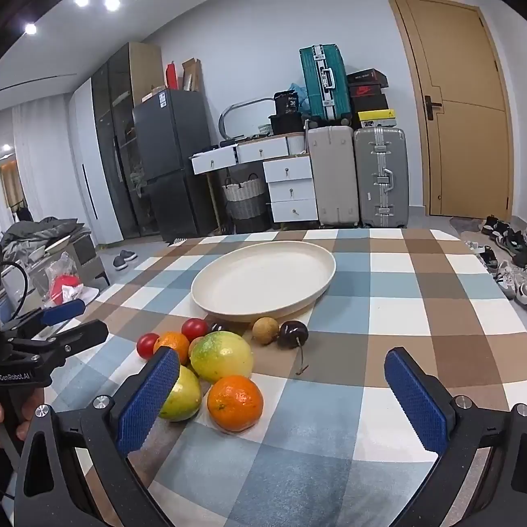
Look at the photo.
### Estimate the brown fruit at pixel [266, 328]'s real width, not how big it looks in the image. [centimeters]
2.4 cm.

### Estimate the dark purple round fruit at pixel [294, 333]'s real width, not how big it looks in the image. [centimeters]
2.7 cm.

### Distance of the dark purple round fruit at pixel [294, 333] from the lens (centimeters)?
22.6 cm.

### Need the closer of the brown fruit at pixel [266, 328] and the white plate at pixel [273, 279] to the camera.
The brown fruit.

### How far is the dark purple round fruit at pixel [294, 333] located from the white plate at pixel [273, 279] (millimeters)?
140 mm.

